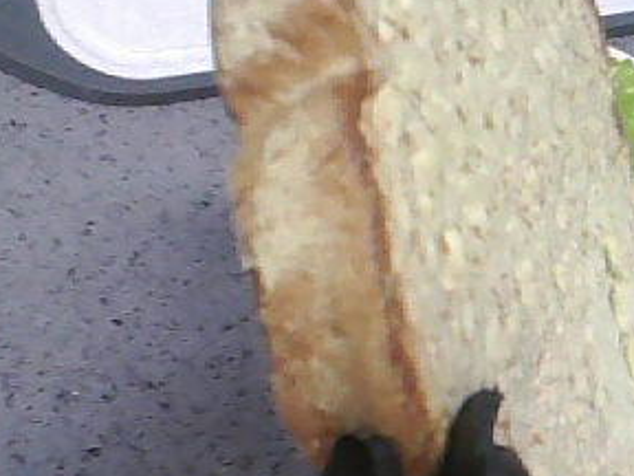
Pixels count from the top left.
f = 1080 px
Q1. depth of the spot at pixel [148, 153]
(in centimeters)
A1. around 34.4 centimeters

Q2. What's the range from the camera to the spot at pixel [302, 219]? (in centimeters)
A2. around 12.0 centimeters

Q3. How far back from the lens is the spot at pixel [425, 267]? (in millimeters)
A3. around 122 millimeters

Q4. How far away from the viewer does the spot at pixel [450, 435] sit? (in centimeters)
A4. around 12.1 centimeters

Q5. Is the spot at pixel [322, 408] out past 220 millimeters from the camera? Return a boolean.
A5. false

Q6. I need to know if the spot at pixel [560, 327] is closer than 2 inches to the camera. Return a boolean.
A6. false

